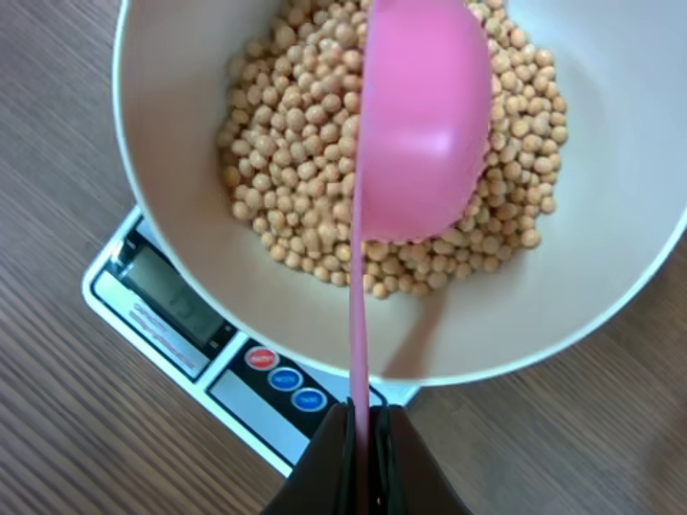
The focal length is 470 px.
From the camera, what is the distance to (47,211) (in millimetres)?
238

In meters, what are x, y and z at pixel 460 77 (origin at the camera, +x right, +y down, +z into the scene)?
(0.028, -0.043, 0.110)

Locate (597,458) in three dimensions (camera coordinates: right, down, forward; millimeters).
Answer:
(125, 99, 221)

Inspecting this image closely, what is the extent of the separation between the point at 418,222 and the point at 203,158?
8.4 cm

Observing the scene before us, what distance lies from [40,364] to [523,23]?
27.1 centimetres

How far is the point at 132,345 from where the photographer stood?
23.6cm

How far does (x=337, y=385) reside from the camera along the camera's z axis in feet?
0.682

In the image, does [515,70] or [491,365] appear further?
[515,70]

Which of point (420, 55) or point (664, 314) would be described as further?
point (664, 314)

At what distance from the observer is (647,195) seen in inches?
5.28

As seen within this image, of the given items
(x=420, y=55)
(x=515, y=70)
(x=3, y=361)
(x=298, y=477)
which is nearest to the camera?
(x=298, y=477)

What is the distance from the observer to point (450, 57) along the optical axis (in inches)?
4.35

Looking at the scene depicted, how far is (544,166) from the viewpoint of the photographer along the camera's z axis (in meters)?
0.172

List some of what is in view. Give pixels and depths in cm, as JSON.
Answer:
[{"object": "pink scoop", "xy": [420, 130], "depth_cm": 11.0}, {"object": "bowl", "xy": [631, 215], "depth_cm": 13.7}]

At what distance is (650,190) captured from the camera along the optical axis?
0.134 metres

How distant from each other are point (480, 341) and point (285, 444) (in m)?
0.117

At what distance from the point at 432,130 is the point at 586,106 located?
0.093 m

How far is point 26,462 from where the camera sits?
24.0 cm
